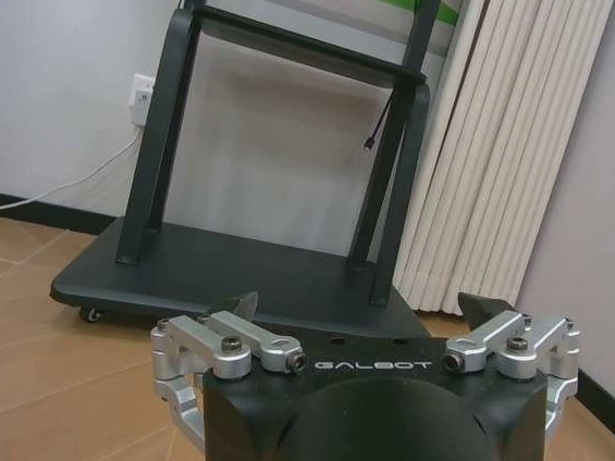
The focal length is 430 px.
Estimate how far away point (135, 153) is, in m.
1.07
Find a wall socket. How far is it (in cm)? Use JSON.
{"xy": [143, 85], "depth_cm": 103.8}
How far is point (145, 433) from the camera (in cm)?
55.4
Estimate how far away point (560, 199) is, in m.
1.14
